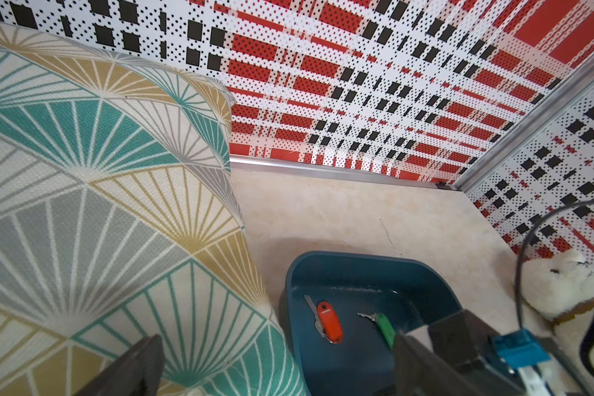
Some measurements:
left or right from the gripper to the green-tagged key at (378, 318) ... right
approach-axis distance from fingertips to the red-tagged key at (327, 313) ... 16.8 cm
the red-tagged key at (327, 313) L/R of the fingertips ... right
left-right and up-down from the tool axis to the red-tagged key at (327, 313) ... right: 6.7 cm, down: 17.1 cm
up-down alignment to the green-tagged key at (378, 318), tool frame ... down: 19.4 cm
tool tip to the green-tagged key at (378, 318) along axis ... 18.1 cm
